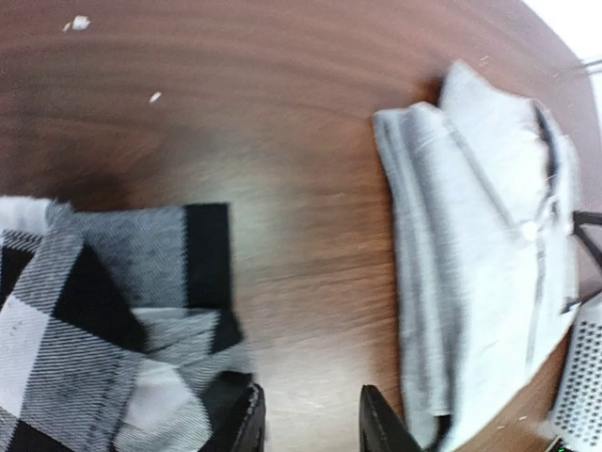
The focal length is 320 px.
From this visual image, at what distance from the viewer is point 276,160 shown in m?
0.134

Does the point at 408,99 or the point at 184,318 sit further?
the point at 408,99

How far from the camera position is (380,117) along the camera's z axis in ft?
0.507

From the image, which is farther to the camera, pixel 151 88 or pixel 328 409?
pixel 328 409

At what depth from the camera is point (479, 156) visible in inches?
5.94

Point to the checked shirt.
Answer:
(86, 330)

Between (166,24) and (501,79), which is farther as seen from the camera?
(501,79)

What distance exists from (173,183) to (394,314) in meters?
0.130

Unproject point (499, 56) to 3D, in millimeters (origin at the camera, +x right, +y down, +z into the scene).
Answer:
(171, -161, 218)

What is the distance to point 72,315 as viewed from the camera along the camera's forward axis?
2.67 inches

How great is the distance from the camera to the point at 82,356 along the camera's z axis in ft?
0.224

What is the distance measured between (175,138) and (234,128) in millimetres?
25

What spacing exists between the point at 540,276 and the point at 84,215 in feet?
0.895

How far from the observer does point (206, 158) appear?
121mm

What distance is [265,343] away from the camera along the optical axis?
13.5 centimetres

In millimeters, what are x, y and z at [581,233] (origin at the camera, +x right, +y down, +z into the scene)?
(268, -2, 232)

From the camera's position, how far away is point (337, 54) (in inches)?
5.72

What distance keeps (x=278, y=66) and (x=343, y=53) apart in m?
0.040

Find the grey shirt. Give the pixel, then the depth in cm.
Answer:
[480, 255], 15.0 cm
